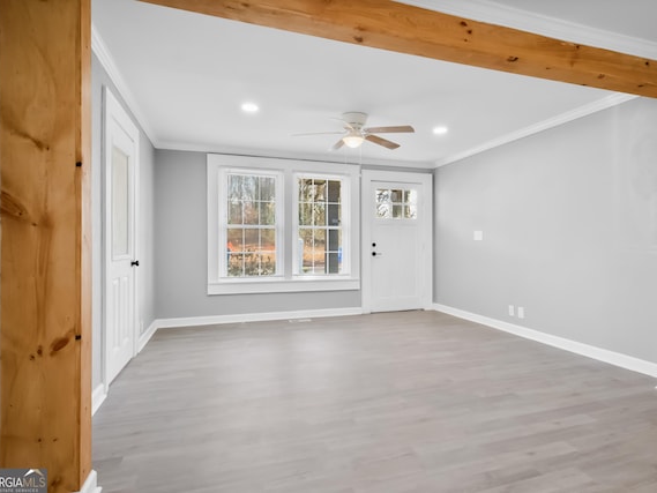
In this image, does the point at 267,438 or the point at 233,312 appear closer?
the point at 267,438

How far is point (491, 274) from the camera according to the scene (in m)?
5.07

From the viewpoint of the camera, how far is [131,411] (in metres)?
2.60

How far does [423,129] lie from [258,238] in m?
2.78

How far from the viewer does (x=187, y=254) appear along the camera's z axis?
529 cm

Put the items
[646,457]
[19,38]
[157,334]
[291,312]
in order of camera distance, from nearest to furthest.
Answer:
1. [19,38]
2. [646,457]
3. [157,334]
4. [291,312]

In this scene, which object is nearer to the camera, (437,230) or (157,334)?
(157,334)

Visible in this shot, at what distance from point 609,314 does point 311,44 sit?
3.62m

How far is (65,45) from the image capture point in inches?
63.4

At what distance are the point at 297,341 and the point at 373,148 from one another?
2.85 metres

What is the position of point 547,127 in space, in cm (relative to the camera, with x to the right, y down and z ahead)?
(251, -136, 416)

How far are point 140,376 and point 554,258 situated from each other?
437 centimetres

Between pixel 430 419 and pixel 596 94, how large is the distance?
3268 millimetres

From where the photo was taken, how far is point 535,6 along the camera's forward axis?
85.8 inches

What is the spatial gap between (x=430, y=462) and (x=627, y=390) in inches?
79.0

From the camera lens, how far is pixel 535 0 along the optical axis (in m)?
2.12

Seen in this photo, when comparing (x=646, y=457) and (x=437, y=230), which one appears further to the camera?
(x=437, y=230)

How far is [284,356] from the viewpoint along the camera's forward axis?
12.5ft

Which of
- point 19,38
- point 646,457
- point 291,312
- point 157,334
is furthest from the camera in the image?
point 291,312

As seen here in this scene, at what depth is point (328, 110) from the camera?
383 cm

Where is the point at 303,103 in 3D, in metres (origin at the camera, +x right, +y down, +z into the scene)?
(-0.24, -1.39, 3.64)

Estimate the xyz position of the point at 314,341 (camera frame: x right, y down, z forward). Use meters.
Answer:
(-0.16, 1.11, 4.37)

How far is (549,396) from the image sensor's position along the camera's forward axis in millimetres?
2726
